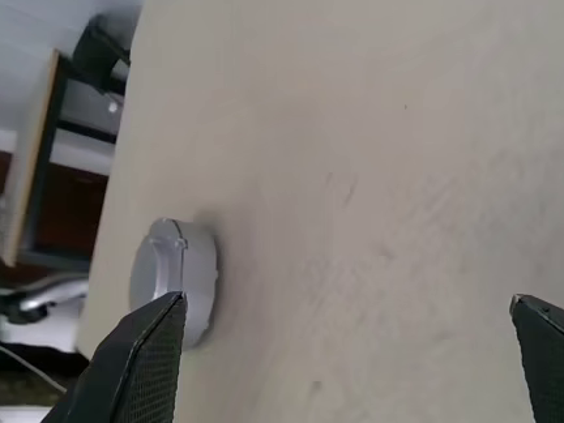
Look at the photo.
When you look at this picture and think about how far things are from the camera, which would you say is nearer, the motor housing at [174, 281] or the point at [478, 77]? The point at [478, 77]
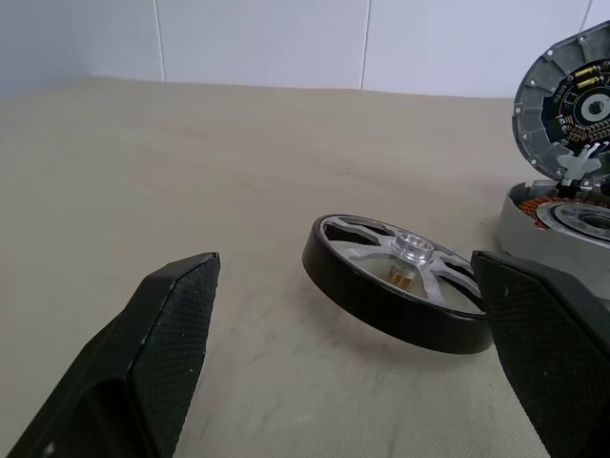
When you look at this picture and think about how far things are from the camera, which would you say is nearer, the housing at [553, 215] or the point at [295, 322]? The point at [295, 322]
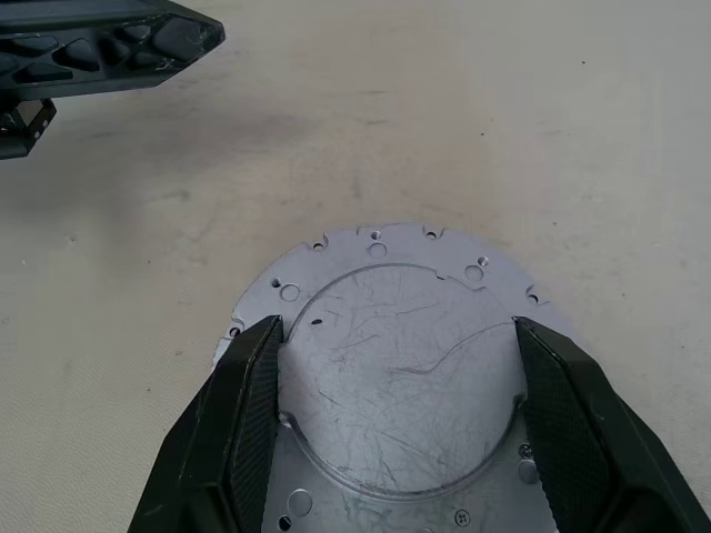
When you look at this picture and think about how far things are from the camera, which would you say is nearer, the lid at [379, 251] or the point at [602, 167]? The lid at [379, 251]
